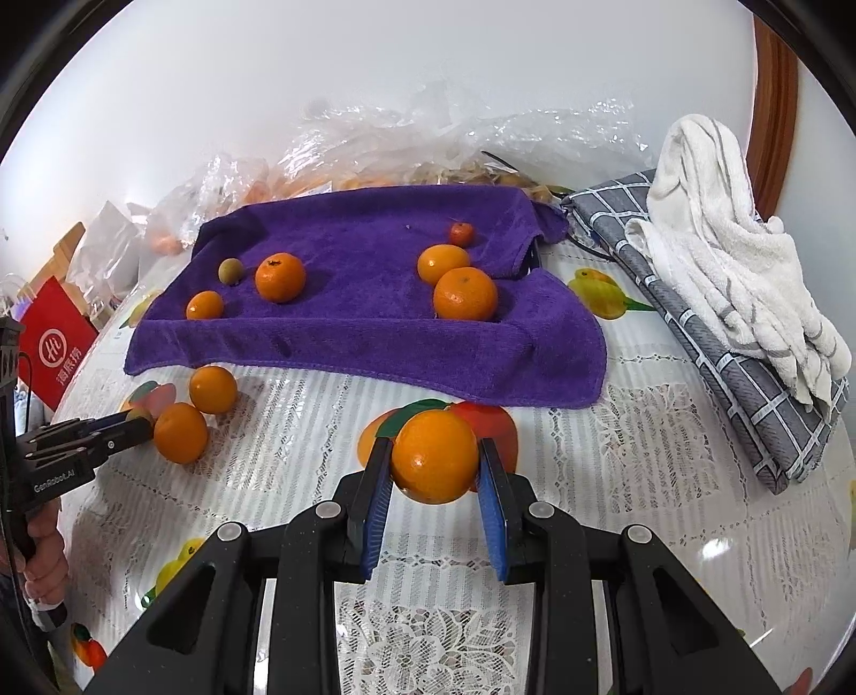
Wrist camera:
**Is a gripper opening of 0.63 inches too small to fit around the orange @ (435, 452)? (yes/no)**
Yes.

**The purple towel @ (343, 254) won't move. To reach it, does the orange @ (435, 452) go up or down in the image?**
up

**Ignoring horizontal offset, is the small red fruit @ (461, 232) down or up from the orange @ (435, 452) in the frame?**
up

**The orange @ (435, 452) stays put while the small red fruit @ (461, 232) is moved to it. Is that move closer to the camera or farther from the camera?**
closer

